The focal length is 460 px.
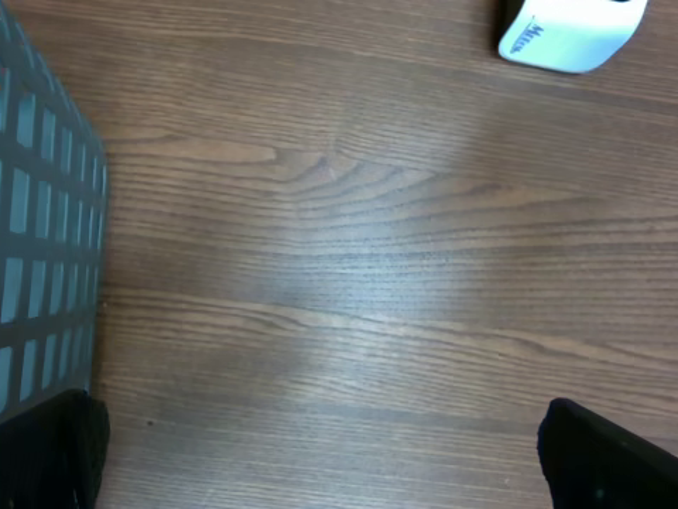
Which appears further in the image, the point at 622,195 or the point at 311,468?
the point at 622,195

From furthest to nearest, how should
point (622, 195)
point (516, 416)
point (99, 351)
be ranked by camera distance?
point (622, 195), point (516, 416), point (99, 351)

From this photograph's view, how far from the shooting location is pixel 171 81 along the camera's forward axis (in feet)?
1.167

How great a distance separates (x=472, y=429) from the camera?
0.369 metres

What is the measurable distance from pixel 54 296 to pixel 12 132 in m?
0.089

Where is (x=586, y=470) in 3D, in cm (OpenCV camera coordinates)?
(4.3, 3.8, 8.2)

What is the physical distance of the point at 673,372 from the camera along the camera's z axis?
1.296ft

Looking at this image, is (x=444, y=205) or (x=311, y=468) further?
(x=444, y=205)

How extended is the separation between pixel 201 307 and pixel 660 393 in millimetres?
385

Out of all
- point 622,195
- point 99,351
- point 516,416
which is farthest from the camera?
point 622,195

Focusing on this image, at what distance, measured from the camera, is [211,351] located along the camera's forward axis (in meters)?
0.346

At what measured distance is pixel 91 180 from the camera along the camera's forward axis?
28.4cm

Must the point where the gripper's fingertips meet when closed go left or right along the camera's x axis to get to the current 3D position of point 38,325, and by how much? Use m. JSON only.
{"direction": "left", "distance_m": 0.137}

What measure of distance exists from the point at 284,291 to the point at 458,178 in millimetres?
169

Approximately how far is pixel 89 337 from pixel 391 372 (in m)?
0.222

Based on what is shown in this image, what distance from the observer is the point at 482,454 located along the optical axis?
1.211 ft

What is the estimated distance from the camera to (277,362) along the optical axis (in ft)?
1.155

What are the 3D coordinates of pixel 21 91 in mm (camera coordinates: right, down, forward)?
(-131, -67, 182)

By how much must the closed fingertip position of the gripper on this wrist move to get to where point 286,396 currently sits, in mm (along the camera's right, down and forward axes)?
(-36, 75, 256)

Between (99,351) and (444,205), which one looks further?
(444,205)

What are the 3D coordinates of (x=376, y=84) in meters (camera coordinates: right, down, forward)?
(0.030, -0.139, 0.378)

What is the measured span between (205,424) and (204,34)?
30.6cm

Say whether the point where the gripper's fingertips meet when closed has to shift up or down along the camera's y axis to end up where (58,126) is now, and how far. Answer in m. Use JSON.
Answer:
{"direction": "up", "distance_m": 0.098}

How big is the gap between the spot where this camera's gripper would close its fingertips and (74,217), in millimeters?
221

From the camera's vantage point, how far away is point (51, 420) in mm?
78

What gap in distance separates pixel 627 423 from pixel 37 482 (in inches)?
17.21

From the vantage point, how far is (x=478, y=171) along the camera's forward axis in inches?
15.12
